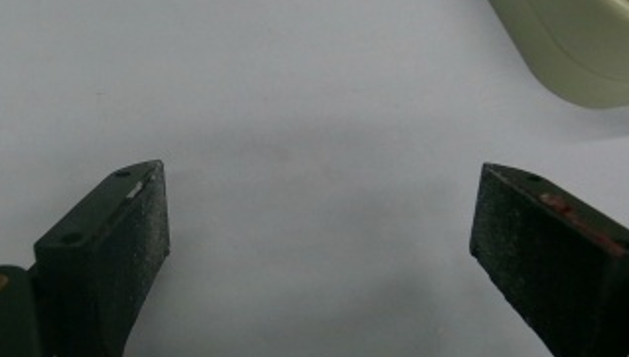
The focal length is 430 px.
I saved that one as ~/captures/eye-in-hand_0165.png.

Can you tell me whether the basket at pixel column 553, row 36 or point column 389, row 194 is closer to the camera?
Point column 389, row 194.
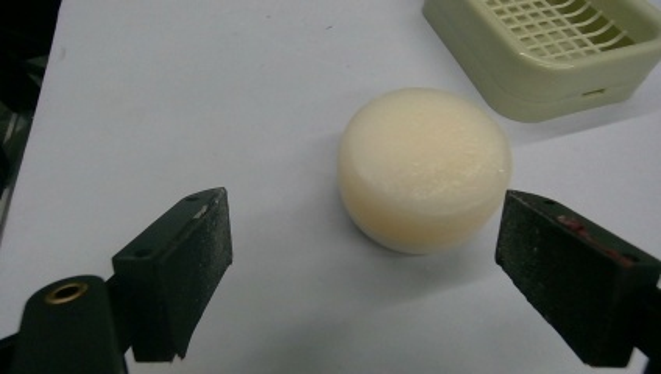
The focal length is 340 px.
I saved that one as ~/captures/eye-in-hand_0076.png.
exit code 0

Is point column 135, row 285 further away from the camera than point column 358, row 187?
Nope.
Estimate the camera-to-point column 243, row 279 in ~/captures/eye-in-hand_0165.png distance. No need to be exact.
Around 11 cm.
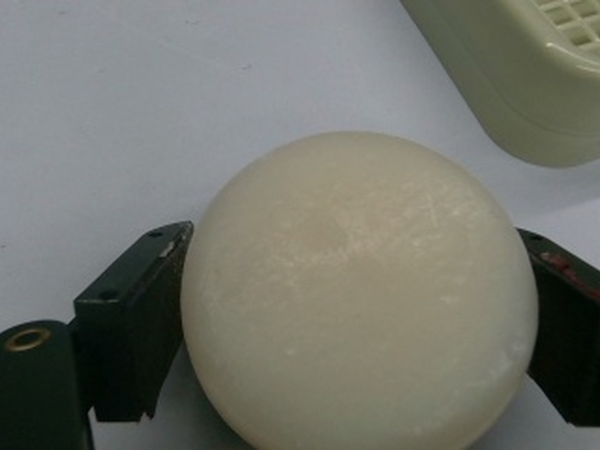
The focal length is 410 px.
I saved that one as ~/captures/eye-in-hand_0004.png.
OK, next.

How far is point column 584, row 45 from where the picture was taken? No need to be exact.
Around 10 cm.
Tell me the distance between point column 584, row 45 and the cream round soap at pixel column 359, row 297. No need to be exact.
Around 9 cm.
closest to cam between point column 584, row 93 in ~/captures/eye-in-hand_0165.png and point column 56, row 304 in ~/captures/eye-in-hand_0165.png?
Point column 56, row 304 in ~/captures/eye-in-hand_0165.png.
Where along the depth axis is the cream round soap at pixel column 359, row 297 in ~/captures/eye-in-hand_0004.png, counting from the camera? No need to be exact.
Around 6 cm.
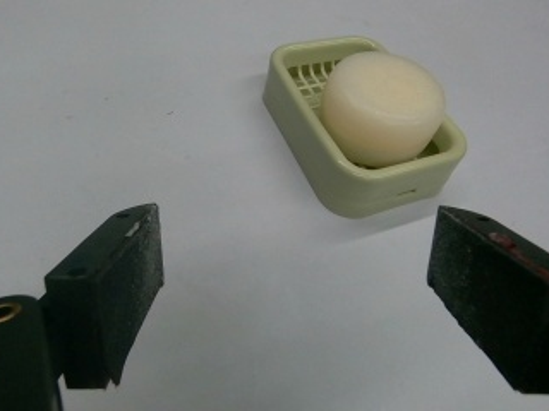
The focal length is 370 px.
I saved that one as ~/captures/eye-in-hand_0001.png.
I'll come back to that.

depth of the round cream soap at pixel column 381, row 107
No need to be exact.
Around 19 cm.
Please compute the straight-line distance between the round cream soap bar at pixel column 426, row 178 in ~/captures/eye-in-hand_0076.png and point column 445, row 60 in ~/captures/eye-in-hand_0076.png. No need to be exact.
Around 12 cm.
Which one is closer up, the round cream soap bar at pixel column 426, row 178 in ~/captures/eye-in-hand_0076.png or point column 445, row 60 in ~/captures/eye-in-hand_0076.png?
The round cream soap bar at pixel column 426, row 178 in ~/captures/eye-in-hand_0076.png.
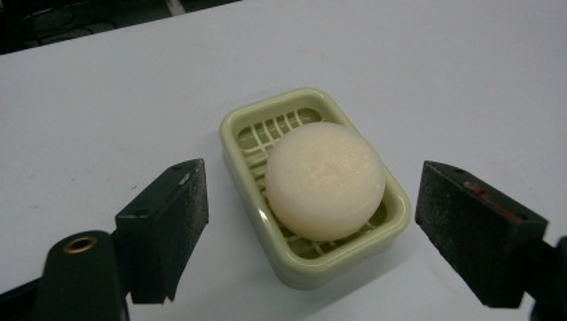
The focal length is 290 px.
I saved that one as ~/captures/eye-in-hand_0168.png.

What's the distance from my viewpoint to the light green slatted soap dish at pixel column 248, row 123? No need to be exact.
Around 20 cm.
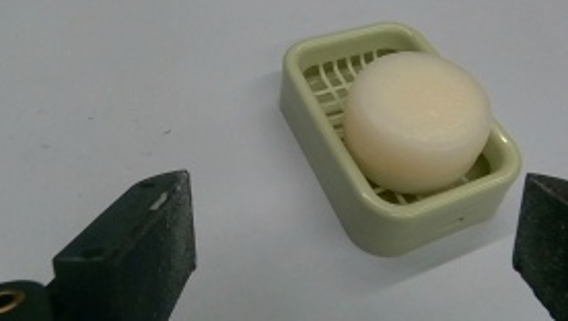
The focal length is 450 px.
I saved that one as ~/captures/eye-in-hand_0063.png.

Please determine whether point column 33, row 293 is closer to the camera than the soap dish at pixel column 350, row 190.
Yep.
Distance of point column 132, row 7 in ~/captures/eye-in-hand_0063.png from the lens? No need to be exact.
Around 31 cm.
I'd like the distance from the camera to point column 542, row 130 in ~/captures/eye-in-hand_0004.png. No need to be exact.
Around 11 cm.
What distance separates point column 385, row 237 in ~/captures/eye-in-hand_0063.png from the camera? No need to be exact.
Around 19 cm.
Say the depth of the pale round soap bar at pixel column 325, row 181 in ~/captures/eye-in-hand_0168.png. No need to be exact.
Around 15 cm.
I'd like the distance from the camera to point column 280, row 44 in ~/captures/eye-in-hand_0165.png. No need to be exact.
Around 14 cm.
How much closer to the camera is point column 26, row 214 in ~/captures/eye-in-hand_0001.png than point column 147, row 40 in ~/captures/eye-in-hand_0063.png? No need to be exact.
10 cm.
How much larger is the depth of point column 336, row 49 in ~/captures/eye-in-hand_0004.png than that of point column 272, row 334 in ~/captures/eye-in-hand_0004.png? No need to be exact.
Around 8 cm.
